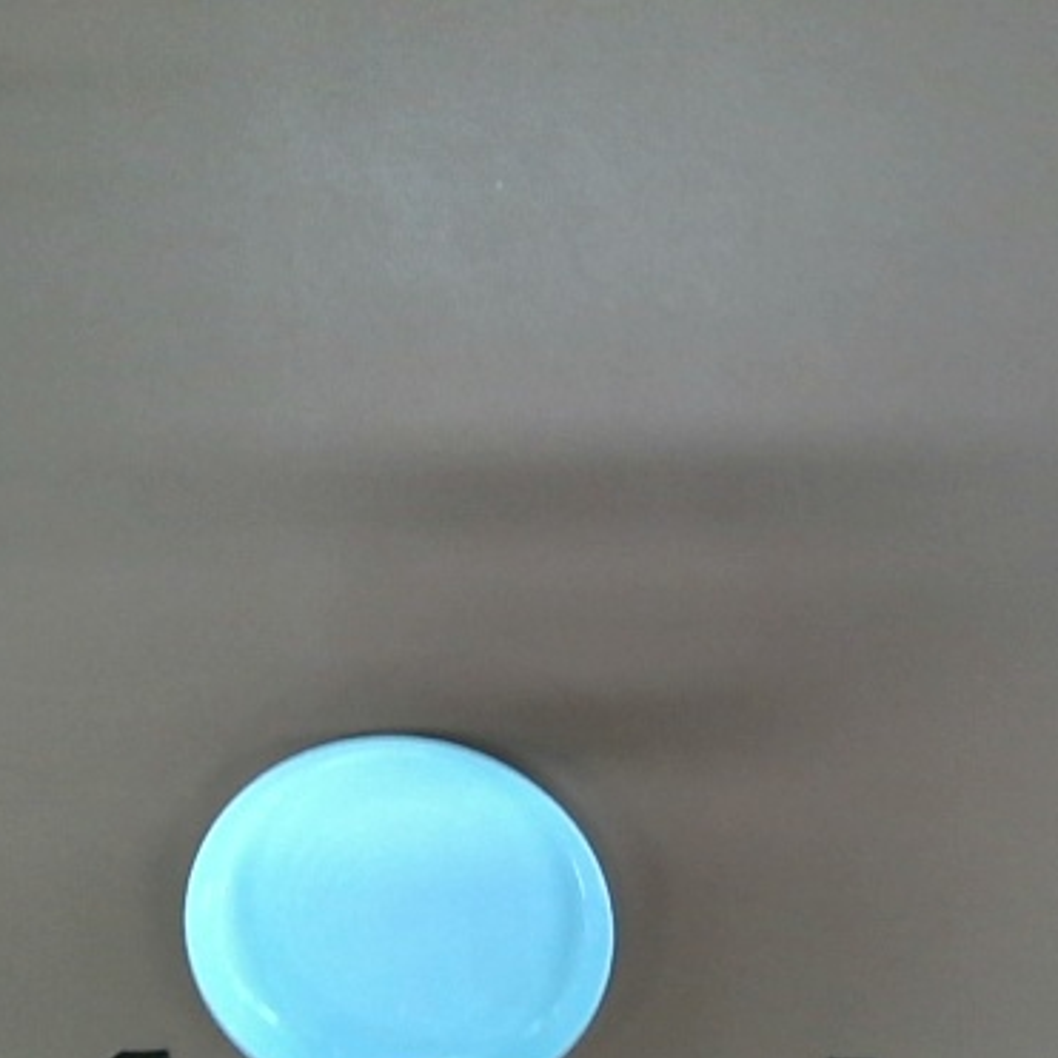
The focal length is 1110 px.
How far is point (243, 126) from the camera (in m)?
0.396
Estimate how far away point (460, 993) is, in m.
0.504
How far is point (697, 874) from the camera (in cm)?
48.9
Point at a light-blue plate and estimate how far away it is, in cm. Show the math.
Position in the image: (394, 911)
Edge pixels: (186, 926), (611, 926)
Apparent size = 611 - 186 = 425 px
True size ≈ 18.7 cm
Depth = focal length * true size / apparent size = 1110 * 18.7 / 425 = 48.8 cm
